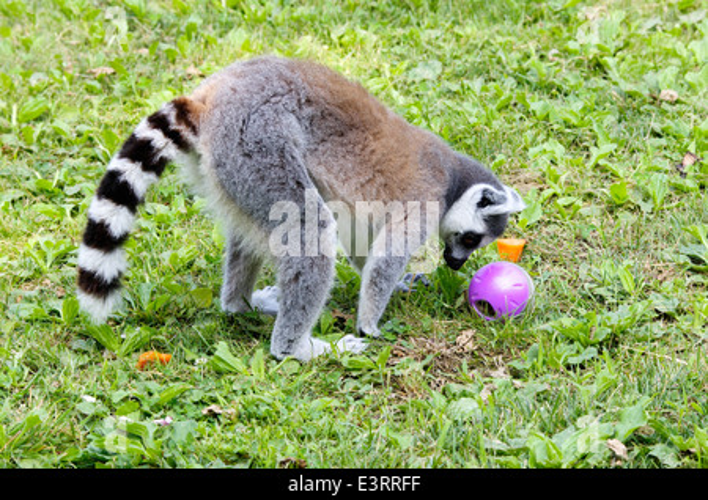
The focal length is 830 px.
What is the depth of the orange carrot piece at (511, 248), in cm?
512.1
